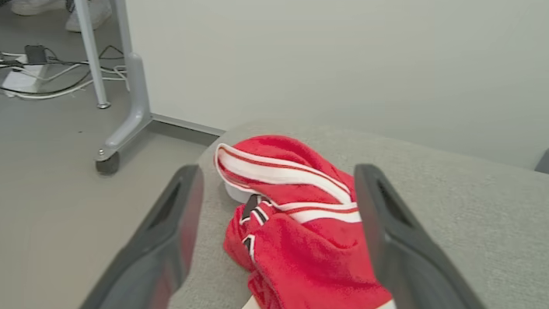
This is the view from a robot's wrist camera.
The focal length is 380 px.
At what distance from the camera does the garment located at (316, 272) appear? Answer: Roughly 25.3 cm.
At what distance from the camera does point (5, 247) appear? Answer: Roughly 76.6 cm.
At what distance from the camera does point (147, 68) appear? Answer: Roughly 90.0 cm.
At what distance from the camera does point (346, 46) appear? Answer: Roughly 72.8 cm.
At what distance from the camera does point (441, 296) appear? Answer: Roughly 6.5 cm.
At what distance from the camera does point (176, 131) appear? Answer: Roughly 103.4 cm.
